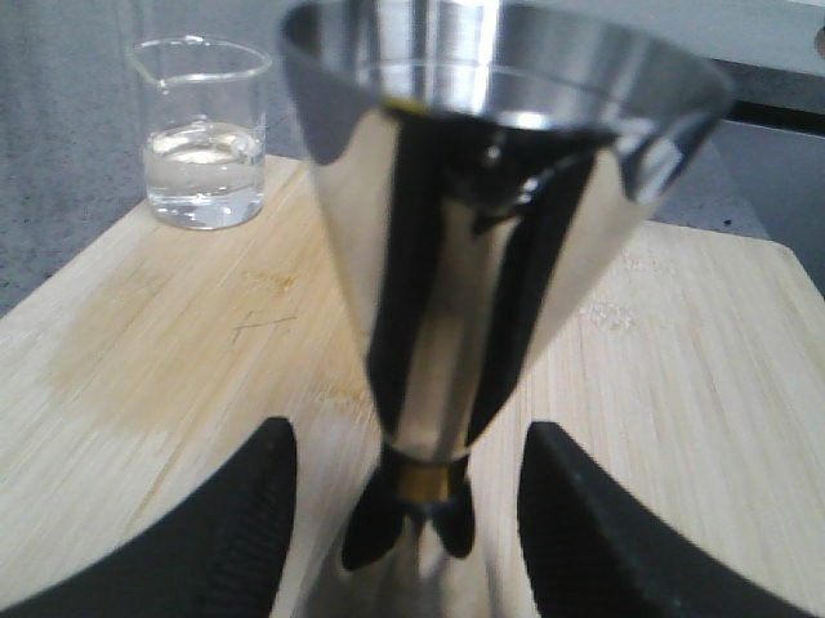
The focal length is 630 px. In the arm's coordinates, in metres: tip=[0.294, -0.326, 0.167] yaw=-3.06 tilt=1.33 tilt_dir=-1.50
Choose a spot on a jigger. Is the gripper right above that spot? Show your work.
Jigger: pixel (494, 142)
Where the gripper would land: (410, 463)
Gap right in the image ≈ 0.002 m
Gap up in the image ≈ -0.029 m, after correcting for the viewing angle (in raw pixels, the point is above the landing spot)
Image right, in the arm's axes = (cos(yaw), sin(yaw)) = (cos(-3.06), sin(-3.06)) = (-0.997, -0.082)
Image up, in the arm's axes = (-sin(yaw), cos(yaw)) = (0.082, -0.997)
Move = gap right * image right + gap up * image up = 0.002 * (-0.997, -0.082) + (-0.029) * (0.082, -0.997) = (-0.004, 0.029) m
Goal = tip + move = (0.294, -0.326) + (-0.004, 0.029) = (0.290, -0.297) m
Length of the move = sqrt((-0.004)^2 + 0.029^2) = 0.029 m
Lined up (within 0.02 m)? 0.029 >= 0.02, so no
